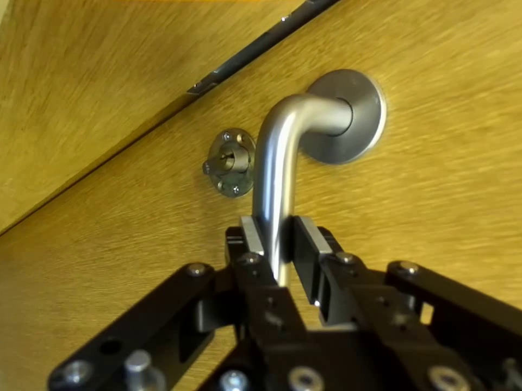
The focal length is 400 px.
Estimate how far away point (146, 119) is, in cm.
28.3
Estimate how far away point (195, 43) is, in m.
0.190
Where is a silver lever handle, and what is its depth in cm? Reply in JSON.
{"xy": [277, 163], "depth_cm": 16.3}
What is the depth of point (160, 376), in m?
0.086
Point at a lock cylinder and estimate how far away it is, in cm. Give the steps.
Position in the image: (232, 163)
Endpoints: (226, 196), (230, 128)
Apparent size = sqrt((230 - 226)^2 + (196 - 128)^2) = 68 px
Real size ≈ 4.5 cm
Distance = focal length * real size / apparent size = 400 * 4.5 / 68 = 26.5 cm
